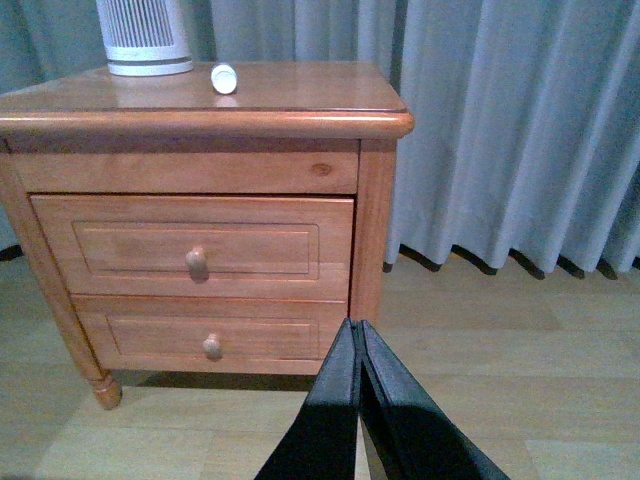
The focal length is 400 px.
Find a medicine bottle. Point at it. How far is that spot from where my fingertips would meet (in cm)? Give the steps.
Where the fingertips would meet: pixel (351, 334), depth ≈ 10.0 cm
Medicine bottle: pixel (223, 79), depth ≈ 46.5 cm
Ahead = object depth - fingertip depth = 46.5 - 10.0 = 36.5 cm
Right of the fingertips ≈ -12.1 cm
Down from the fingertips ≈ -21.7 cm
Distance = sqrt(ahead^2 + right^2 + down^2) = sqrt(36.5^2 + (-12.1)^2 + (-21.7)^2) = 44.2 cm
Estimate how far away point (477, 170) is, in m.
0.914
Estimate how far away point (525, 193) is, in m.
0.927
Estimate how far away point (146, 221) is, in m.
0.478
